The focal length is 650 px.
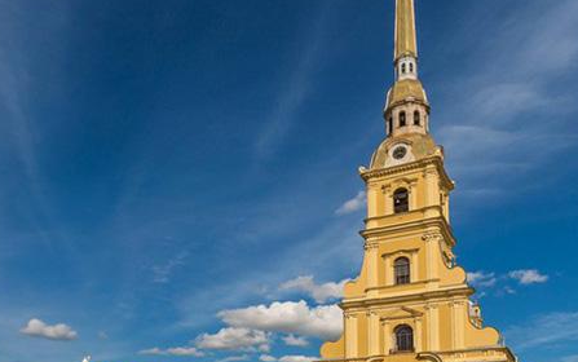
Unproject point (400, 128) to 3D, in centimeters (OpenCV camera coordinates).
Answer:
(918, -430, 5391)

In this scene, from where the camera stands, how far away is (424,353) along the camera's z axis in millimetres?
45124

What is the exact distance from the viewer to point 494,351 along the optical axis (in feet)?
142

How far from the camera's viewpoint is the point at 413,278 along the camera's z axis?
48.2 metres

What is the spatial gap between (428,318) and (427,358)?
8.85 feet

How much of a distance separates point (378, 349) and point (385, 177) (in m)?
13.0

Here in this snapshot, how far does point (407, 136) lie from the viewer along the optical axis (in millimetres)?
51925

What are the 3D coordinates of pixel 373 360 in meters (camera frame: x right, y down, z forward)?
(5.95, 12.66, 47.06)

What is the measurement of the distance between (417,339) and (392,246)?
7052 mm

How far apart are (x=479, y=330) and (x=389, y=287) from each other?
6997mm

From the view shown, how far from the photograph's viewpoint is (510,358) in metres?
45.2

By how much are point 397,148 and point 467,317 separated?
14.0 m

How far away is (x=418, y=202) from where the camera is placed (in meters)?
49.7

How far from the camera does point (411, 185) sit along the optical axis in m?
50.4

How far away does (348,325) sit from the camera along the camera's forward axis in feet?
161

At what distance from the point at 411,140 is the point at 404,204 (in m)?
5.13

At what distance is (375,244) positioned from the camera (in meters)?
50.4

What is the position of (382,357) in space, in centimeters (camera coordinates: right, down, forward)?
(658, 1246, 4700)
